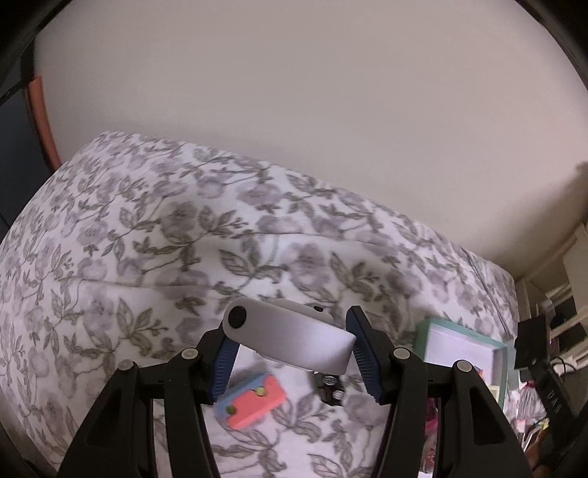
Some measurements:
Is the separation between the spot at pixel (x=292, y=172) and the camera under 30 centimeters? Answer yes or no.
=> No.
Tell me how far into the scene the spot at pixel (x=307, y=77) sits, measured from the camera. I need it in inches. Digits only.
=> 11.4
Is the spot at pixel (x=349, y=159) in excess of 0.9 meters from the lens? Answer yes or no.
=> No.
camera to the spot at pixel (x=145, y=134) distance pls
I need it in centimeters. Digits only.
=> 43.6
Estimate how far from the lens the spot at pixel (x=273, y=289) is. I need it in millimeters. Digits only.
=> 278
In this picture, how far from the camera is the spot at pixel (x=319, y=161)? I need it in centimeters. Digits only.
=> 39.7
